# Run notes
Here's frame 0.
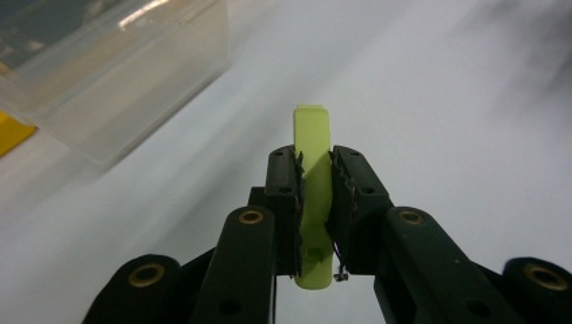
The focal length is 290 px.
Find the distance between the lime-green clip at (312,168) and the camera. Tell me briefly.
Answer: It's about 94 mm away.
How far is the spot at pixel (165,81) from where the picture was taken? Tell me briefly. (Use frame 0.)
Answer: That's 164 mm.
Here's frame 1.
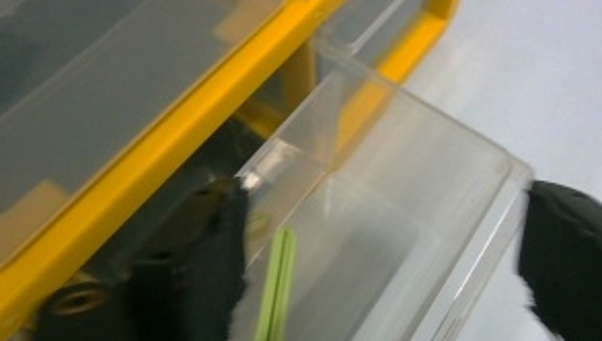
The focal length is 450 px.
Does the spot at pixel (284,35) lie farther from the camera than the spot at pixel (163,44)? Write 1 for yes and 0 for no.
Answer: 1
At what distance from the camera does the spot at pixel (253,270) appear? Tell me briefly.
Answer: It's 221 mm away.
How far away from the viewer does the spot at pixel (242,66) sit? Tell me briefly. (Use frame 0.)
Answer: Somewhere near 231 mm.
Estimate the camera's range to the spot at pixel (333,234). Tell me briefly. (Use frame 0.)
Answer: The camera is 89 mm from the spot at pixel (333,234).
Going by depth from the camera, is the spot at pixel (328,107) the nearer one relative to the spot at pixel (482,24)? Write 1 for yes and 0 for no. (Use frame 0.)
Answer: 1
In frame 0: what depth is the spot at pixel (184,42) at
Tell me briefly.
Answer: The camera is 153 mm from the spot at pixel (184,42).
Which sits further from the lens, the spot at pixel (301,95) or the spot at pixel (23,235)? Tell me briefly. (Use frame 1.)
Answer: The more distant is the spot at pixel (301,95).
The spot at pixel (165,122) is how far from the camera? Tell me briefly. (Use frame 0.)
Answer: Roughly 210 mm.
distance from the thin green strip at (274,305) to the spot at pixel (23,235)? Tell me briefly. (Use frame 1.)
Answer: Estimated: 102 mm.
